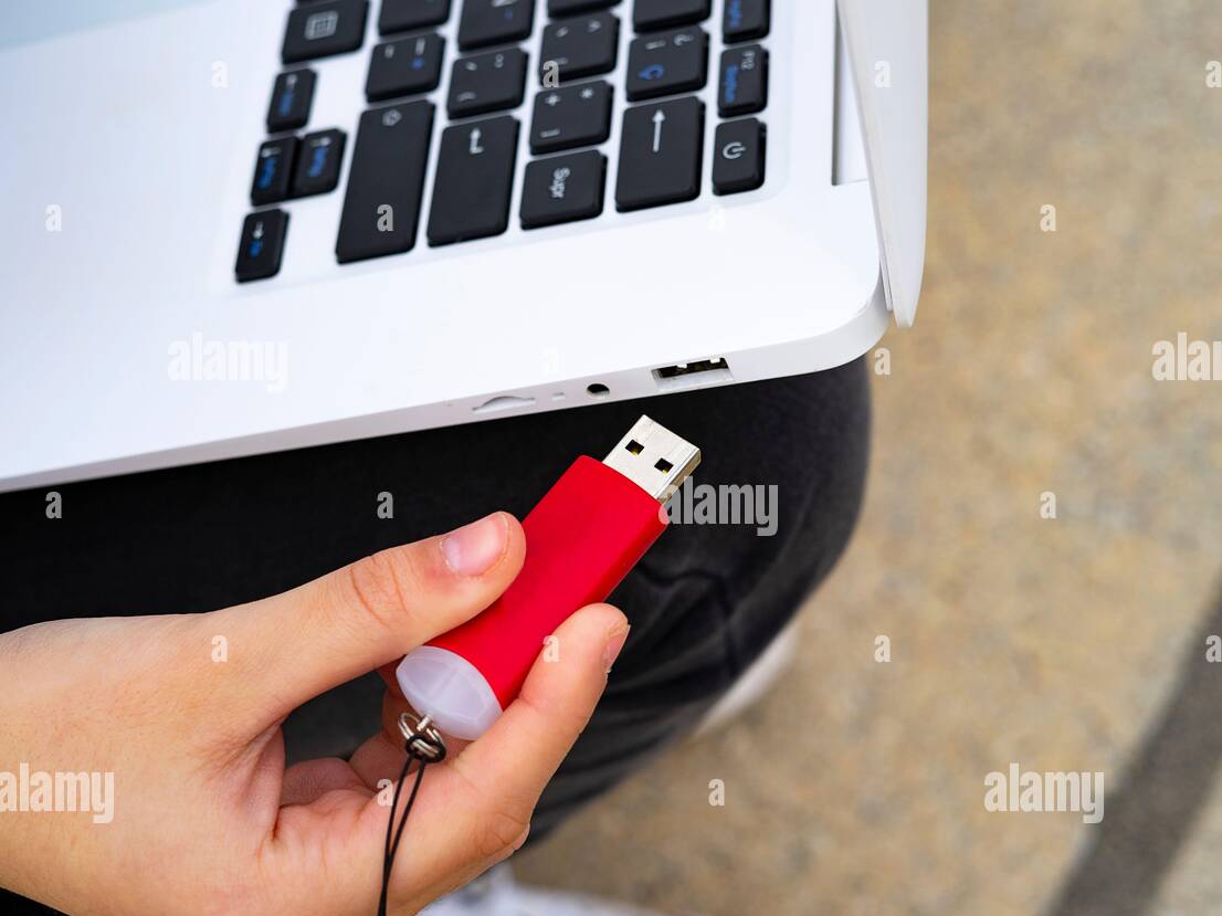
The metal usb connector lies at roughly 13.9 inches from the camera.
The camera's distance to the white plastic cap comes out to 13.3 inches.
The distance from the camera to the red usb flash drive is 13.5 inches.
